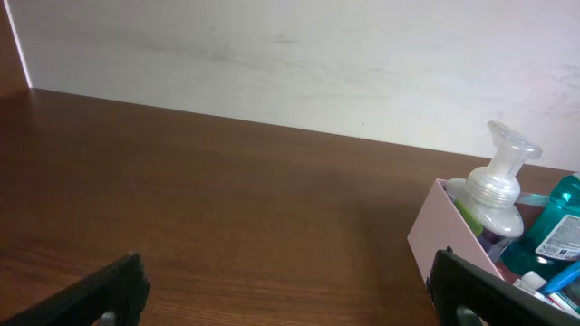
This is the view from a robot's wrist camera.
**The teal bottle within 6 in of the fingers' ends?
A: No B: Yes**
A

